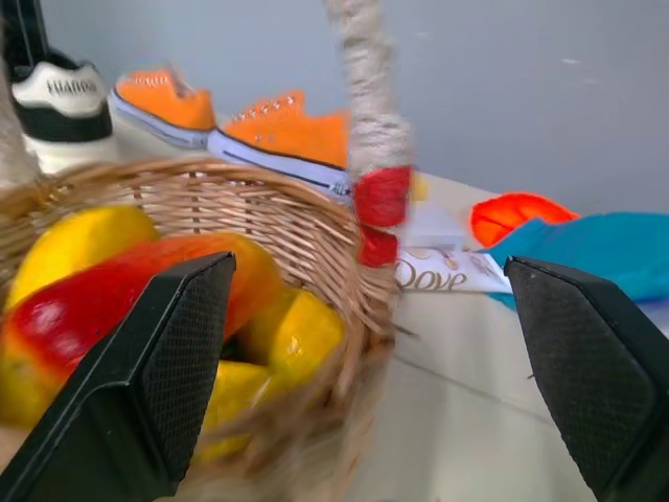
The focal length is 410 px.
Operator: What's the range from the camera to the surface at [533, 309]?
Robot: ~89 mm
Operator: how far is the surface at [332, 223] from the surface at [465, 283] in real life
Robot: ~153 mm
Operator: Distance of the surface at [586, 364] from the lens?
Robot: ~70 mm
